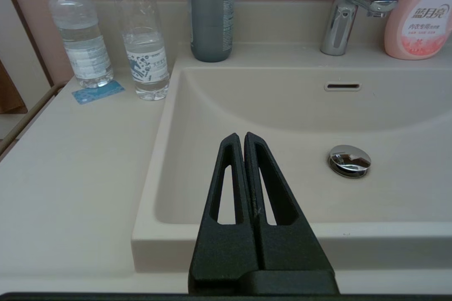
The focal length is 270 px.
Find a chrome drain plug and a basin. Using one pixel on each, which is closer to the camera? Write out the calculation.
Chrome drain plug: at (349, 160), depth ≈ 44.7 cm
Basin: at (284, 113), depth ≈ 49.7 cm
Depths: 44.7 < 49.7
Closer: chrome drain plug
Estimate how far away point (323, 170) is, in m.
0.447
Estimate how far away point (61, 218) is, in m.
0.298
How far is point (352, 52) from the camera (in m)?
0.509
